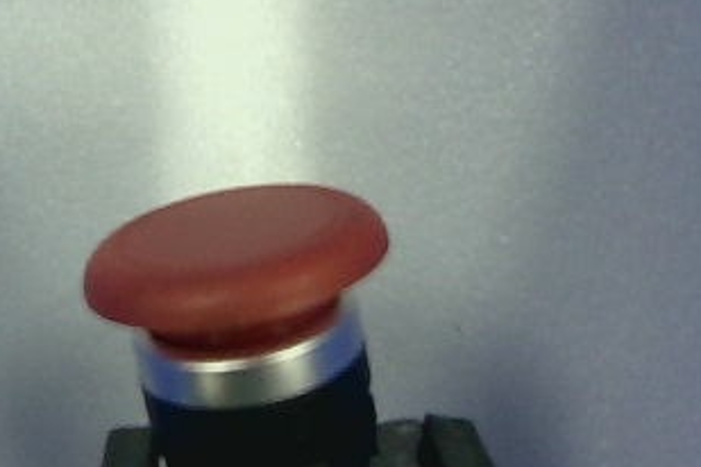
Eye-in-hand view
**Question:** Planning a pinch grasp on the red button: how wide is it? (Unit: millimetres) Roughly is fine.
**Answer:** In reality, the red button is 41 millimetres wide.

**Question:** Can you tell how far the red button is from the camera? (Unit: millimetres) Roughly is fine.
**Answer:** Relative to the camera, the red button sits at a depth of 137 millimetres.

